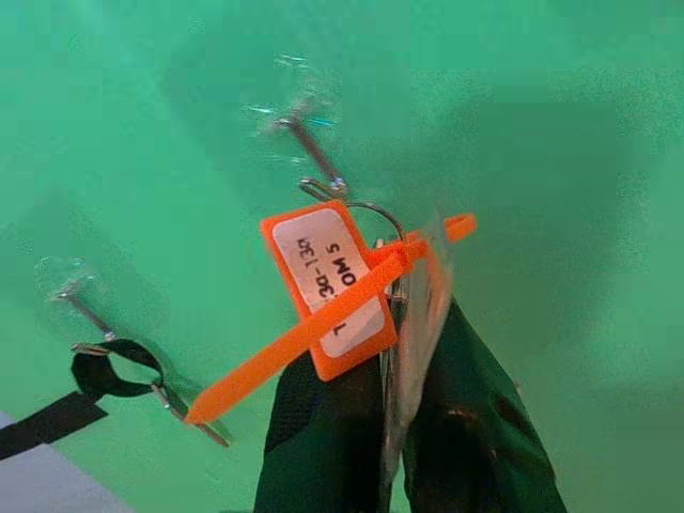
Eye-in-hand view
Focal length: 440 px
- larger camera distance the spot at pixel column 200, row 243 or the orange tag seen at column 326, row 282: The spot at pixel column 200, row 243
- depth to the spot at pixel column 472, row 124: 4.3 in
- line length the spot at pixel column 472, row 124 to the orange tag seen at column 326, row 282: 2.4 in
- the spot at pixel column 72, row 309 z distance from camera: 6.3 in
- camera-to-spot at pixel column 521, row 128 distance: 4.3 in
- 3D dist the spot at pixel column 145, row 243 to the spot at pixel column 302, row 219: 3.2 in
